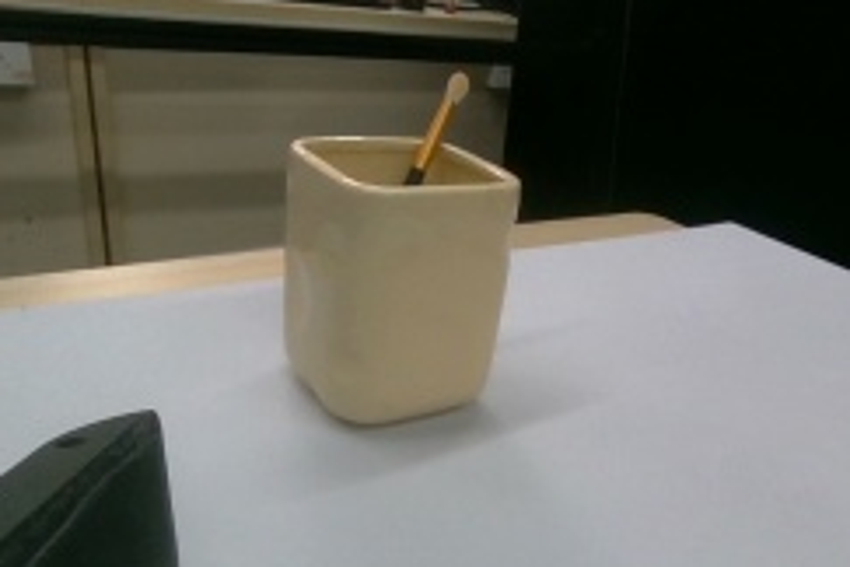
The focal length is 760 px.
<question>So how long's the cream square cup at <397, 250> in centimetres? Roughly is fine.</question>
<answer>14</answer>
